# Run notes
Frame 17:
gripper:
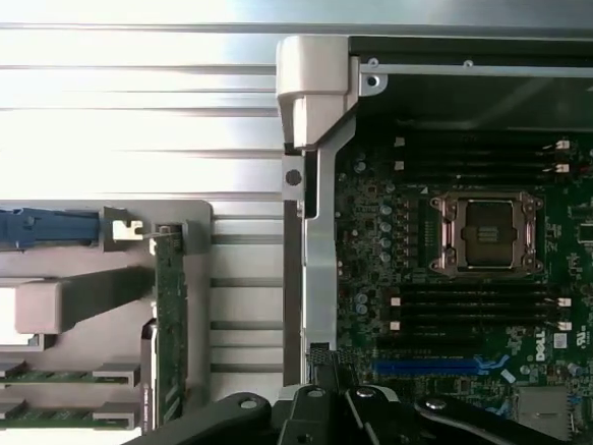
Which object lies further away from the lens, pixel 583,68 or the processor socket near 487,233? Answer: processor socket near 487,233
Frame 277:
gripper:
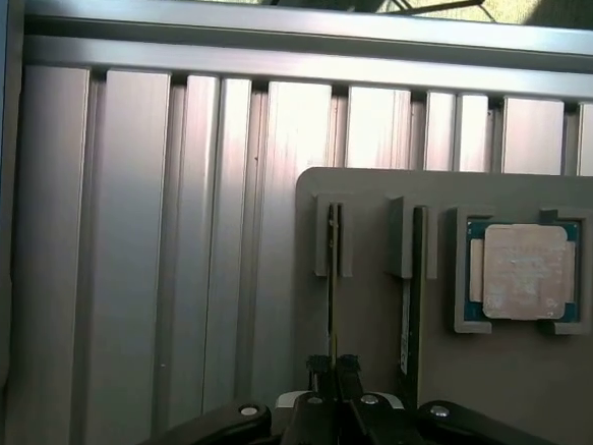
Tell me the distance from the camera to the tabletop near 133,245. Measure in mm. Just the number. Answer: 198
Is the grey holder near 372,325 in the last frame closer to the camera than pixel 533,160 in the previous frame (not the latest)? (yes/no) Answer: yes
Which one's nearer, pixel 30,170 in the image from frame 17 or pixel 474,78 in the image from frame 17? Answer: pixel 474,78 in the image from frame 17
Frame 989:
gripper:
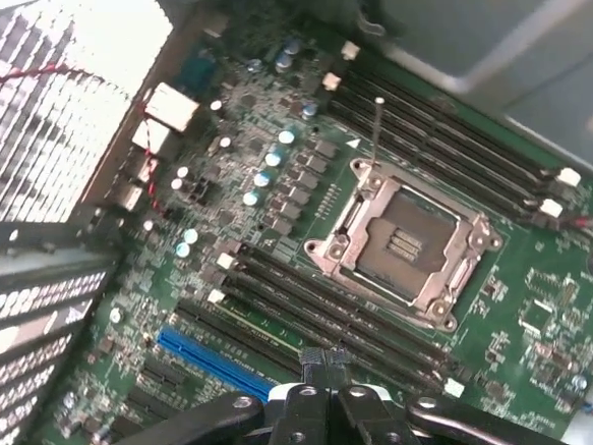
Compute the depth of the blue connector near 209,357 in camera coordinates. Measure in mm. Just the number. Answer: 229
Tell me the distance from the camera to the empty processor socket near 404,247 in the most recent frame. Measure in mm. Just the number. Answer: 236
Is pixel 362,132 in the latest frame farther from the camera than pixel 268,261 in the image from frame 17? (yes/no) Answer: no
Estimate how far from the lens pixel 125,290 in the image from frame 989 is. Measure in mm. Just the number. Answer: 240
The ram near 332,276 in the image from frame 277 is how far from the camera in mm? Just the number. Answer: 181
